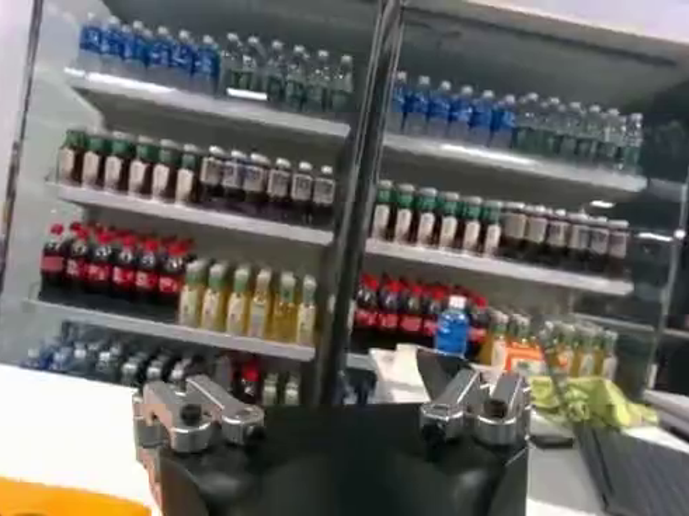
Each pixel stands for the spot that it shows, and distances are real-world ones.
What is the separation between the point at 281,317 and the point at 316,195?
39.6cm

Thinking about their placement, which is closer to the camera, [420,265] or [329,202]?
[329,202]

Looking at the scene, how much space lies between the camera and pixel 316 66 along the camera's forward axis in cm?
148.1

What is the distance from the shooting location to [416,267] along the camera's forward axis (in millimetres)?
1698

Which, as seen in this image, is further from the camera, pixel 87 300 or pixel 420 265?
pixel 420 265

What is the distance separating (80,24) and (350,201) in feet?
3.46

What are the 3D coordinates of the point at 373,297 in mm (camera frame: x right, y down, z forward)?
(90, 126, 1469)

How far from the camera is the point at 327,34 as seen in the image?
148.3 centimetres

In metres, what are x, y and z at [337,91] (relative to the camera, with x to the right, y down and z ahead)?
(-0.025, -0.529, 1.492)

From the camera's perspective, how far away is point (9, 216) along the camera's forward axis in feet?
4.05

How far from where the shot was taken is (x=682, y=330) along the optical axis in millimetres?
2601

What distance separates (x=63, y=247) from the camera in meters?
1.37

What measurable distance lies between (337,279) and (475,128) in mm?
700

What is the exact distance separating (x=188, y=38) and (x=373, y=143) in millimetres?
695

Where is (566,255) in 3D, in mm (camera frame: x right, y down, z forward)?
(732, -6, 1580)

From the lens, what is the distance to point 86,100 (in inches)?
60.77

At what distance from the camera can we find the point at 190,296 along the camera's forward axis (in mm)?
1389

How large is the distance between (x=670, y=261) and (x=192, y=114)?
5.176 ft

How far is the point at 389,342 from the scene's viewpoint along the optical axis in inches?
58.40

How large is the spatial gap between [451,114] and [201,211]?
85.8 centimetres
